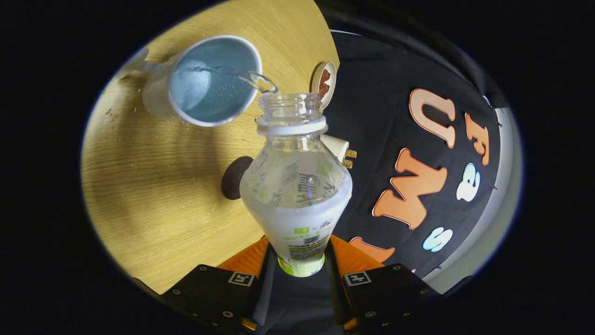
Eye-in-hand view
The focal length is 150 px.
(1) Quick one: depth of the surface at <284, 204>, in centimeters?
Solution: 6.6 centimeters.
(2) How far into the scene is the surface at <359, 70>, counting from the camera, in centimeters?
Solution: 58.8 centimeters.
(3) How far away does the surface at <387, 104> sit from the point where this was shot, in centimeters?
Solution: 56.5 centimeters.
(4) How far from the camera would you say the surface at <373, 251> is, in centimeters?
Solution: 61.6 centimeters.
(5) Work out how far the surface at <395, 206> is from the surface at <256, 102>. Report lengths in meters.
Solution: 0.683 meters.
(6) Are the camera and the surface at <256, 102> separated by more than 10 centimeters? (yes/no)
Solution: Yes.
